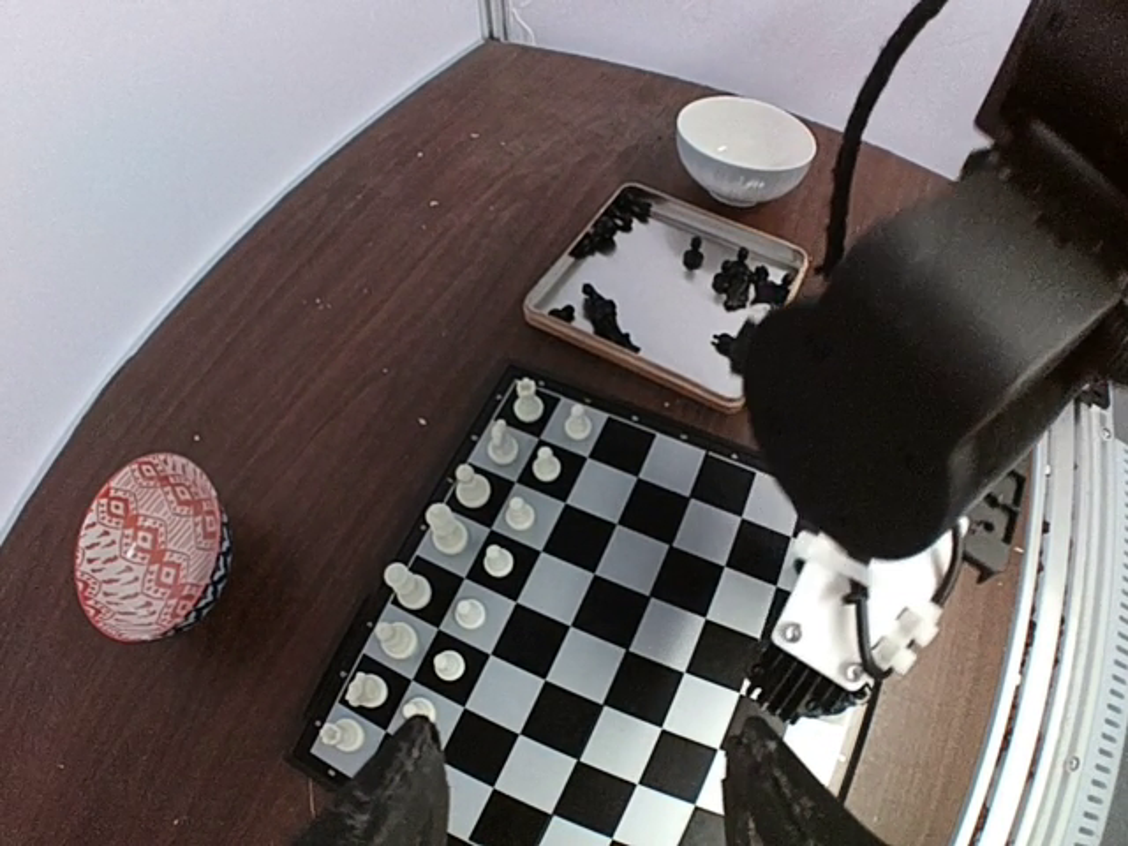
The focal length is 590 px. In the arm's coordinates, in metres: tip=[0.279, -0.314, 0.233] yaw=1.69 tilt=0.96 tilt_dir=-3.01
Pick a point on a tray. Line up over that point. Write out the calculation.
Tray: pixel (661, 293)
Where the gripper would land: (593, 754)
Error right in the image: about 0.052 m
Error up in the image: about 0.312 m
Image right, in the arm's axes = (cos(yaw), sin(yaw)) = (cos(1.69), sin(1.69)) = (-0.119, 0.993)
Image up, in the arm's axes = (-sin(yaw), cos(yaw)) = (-0.993, -0.119)
Move = error right * image right + error up * image up = 0.052 * (-0.119, 0.993) + 0.312 * (-0.993, -0.119) = (-0.316, 0.015) m
Goal = tip + move = (0.279, -0.314) + (-0.316, 0.015) = (-0.037, -0.299) m
Length of the move = sqrt((-0.316)^2 + 0.015^2) = 0.316 m
Already lined up (within 0.02 m)? 0.316 >= 0.02, so no
